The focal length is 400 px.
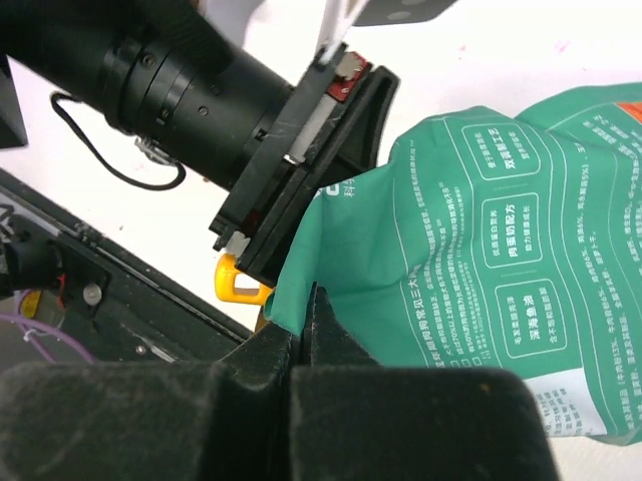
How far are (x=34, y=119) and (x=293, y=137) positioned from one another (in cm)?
58.8

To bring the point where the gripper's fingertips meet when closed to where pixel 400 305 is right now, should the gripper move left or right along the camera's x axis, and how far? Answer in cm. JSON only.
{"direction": "right", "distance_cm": 4.1}

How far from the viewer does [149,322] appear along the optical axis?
494 millimetres

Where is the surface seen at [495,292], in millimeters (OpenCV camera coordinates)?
(82, 24, 188)

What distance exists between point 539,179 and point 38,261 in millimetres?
560

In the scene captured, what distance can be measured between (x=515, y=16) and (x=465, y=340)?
32.7cm

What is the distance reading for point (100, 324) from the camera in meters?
0.517

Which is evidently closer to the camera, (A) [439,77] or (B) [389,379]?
(B) [389,379]

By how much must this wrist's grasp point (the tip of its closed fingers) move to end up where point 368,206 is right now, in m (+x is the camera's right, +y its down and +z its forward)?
(0.025, -0.035, 0.016)

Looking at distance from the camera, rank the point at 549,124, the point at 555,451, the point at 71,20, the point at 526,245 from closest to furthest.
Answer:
1. the point at 71,20
2. the point at 526,245
3. the point at 549,124
4. the point at 555,451

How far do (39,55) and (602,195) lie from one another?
269 millimetres

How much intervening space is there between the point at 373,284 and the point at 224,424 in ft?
0.447

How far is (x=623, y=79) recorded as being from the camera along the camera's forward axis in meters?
0.331

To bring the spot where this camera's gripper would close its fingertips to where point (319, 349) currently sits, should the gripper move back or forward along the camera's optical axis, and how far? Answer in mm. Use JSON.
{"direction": "back", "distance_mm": 62}

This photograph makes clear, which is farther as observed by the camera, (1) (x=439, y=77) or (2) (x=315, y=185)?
(1) (x=439, y=77)

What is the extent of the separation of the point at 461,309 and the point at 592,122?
0.152m

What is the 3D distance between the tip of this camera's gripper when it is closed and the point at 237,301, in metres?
0.053

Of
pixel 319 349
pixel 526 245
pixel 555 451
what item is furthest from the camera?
pixel 555 451

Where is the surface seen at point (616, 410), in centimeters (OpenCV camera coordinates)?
(14.3, 8.2, 19.0)

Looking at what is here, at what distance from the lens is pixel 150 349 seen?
491mm

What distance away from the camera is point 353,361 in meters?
0.081

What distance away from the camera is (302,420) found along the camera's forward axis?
3.1 centimetres

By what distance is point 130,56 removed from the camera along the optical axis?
5.57 inches

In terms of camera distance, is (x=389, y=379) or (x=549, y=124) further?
(x=549, y=124)

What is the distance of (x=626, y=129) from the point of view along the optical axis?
0.225 metres

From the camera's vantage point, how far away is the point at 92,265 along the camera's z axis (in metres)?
0.516

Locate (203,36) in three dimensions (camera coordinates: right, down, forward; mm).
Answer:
(-44, -76, 143)
